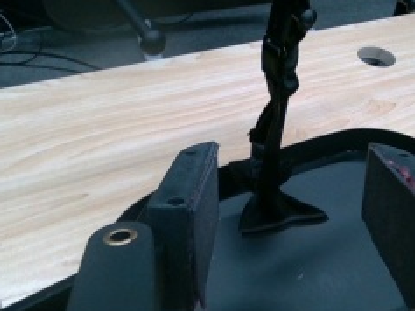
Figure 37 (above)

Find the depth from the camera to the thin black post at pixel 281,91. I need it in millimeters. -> 190
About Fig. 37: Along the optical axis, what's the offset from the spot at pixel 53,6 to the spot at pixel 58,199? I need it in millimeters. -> 176
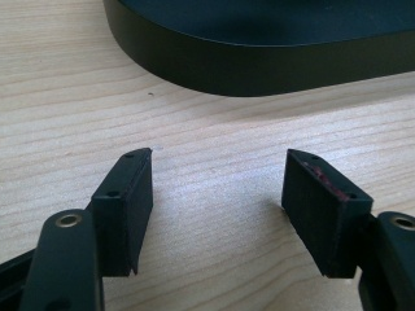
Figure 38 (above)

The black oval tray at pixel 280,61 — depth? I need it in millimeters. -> 120
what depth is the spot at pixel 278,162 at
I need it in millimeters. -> 122
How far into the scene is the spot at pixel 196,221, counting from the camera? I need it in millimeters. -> 106
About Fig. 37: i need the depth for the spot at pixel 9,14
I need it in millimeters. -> 1683
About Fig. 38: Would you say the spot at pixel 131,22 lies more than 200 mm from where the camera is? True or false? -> false
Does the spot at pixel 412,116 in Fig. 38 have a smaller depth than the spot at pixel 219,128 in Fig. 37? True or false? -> true
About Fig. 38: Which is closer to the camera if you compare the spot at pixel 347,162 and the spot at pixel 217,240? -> spot at pixel 217,240
